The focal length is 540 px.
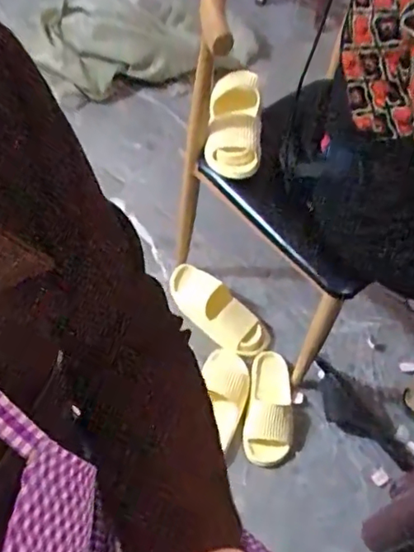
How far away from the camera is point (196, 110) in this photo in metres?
0.985

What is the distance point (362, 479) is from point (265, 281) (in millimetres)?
492

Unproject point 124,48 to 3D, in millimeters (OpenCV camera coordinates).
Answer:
(-286, -785, 1831)

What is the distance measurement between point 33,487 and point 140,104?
163.5 centimetres

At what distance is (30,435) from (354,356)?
1.190 meters

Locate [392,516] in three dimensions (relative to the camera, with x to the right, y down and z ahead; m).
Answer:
(0.363, 0.469, 1.106)

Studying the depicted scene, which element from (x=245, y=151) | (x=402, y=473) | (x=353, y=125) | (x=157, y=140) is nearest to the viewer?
(x=353, y=125)

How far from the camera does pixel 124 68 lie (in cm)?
172.5

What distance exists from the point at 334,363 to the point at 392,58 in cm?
77.8

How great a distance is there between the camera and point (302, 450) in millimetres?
1188

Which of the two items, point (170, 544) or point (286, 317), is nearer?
point (170, 544)

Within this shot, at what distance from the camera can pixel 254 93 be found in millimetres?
1016

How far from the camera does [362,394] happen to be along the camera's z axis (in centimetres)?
121.9

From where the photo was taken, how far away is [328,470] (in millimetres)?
1167

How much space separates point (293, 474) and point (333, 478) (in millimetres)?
82

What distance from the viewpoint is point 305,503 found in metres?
1.146

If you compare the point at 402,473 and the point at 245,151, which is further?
the point at 402,473

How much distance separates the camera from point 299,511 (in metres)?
1.142

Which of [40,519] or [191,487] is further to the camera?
[191,487]

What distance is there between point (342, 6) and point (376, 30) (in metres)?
1.380

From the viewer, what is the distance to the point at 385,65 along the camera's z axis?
2.423 feet

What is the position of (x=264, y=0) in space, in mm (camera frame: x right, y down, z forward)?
(231, -1109, 2151)

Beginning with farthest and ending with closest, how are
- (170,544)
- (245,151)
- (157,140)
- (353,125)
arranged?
1. (157,140)
2. (245,151)
3. (353,125)
4. (170,544)
